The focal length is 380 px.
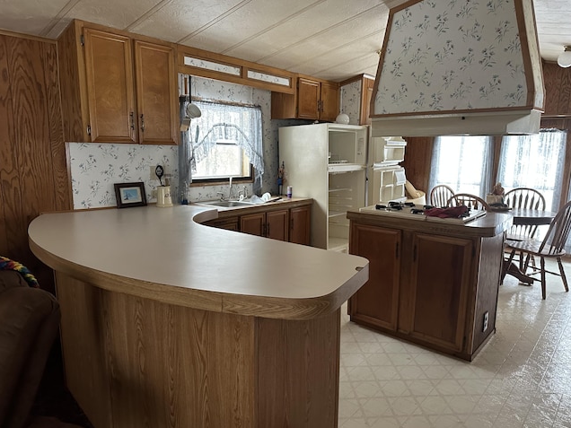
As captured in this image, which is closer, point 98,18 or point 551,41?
point 98,18

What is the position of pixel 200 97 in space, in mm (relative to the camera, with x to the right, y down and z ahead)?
(-812, -1117, 3628)

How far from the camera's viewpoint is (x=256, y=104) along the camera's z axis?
420 centimetres

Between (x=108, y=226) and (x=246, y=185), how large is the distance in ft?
7.04

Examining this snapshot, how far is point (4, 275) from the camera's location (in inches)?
51.4

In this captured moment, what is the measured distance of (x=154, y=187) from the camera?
3.35m

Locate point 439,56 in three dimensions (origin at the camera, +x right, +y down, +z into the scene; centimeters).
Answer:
(105, -107, 258)

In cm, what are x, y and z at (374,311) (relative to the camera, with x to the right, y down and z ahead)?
(68, 75, 289)

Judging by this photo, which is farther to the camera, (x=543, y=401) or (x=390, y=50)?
(x=390, y=50)

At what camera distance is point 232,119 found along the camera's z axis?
396cm

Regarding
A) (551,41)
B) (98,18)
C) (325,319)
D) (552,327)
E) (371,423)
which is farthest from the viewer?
(551,41)

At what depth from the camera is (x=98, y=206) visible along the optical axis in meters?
3.00

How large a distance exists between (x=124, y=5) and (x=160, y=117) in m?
0.78

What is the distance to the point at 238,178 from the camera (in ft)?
13.6

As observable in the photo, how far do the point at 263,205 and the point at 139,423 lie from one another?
7.67 ft

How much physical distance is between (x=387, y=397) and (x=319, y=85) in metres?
3.46

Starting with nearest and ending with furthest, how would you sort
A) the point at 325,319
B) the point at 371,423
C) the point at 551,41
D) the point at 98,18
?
1. the point at 325,319
2. the point at 371,423
3. the point at 98,18
4. the point at 551,41

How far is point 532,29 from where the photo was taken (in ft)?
7.75

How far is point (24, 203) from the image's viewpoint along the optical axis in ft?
8.68

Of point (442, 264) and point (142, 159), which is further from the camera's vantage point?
point (142, 159)

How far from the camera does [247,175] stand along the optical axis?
14.0ft

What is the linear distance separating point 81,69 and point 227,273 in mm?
1985

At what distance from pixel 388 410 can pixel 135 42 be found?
2.90 meters
